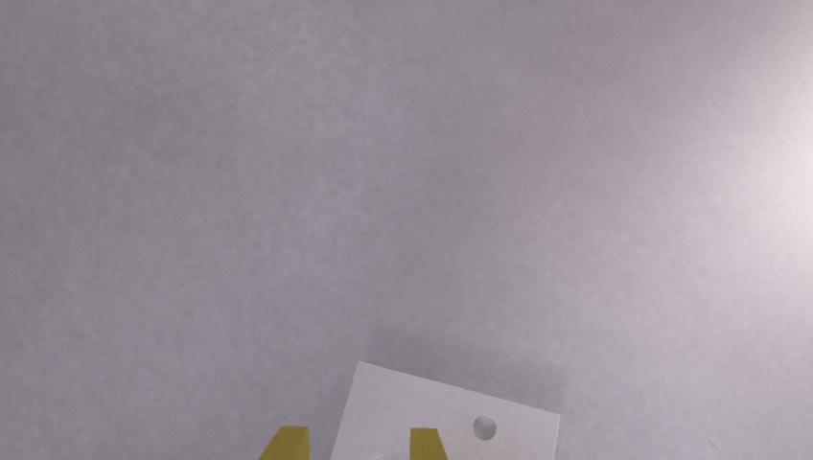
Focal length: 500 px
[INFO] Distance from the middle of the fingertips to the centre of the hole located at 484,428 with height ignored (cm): 3
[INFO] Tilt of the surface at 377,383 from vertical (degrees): 90
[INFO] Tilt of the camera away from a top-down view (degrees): 24
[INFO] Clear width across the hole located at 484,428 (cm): 1
